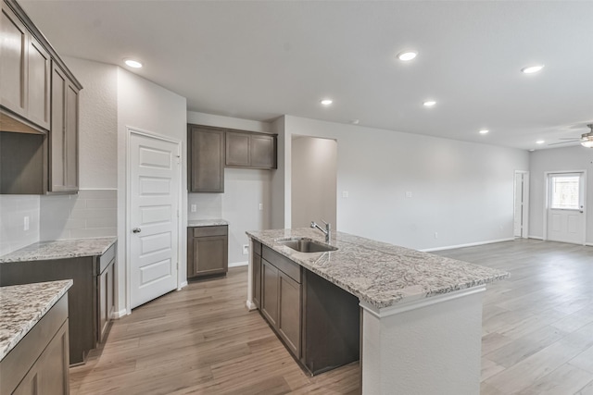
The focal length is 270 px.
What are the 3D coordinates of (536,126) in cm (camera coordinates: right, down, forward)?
(466, -138, 518)

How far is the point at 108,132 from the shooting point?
2.84m

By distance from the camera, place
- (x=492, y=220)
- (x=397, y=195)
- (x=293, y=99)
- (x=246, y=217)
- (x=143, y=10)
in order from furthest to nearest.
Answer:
(x=492, y=220) → (x=397, y=195) → (x=246, y=217) → (x=293, y=99) → (x=143, y=10)

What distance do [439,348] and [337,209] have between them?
3761 mm

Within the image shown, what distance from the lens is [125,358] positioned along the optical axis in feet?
7.30

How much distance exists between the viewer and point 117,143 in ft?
9.45

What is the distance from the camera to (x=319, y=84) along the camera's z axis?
3291 mm

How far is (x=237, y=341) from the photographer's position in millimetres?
2484

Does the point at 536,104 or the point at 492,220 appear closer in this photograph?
the point at 536,104

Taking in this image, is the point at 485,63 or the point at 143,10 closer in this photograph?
the point at 143,10

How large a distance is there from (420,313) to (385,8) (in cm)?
201

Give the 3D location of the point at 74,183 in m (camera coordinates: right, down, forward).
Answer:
(-2.11, -0.13, 2.54)

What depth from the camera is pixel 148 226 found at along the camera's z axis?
10.6ft

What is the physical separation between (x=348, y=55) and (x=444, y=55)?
35.6 inches

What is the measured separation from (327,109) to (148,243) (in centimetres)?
320

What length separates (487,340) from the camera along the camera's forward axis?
2.56 meters

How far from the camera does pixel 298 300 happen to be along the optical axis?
81.1 inches

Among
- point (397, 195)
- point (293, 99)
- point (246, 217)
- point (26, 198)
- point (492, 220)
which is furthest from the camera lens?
point (492, 220)

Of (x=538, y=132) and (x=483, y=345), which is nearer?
(x=483, y=345)

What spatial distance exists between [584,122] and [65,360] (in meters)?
7.63

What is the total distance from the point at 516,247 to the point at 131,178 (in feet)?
27.8

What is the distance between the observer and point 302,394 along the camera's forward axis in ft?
6.06

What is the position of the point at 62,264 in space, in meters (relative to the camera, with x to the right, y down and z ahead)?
(-1.81, 0.52, 2.07)
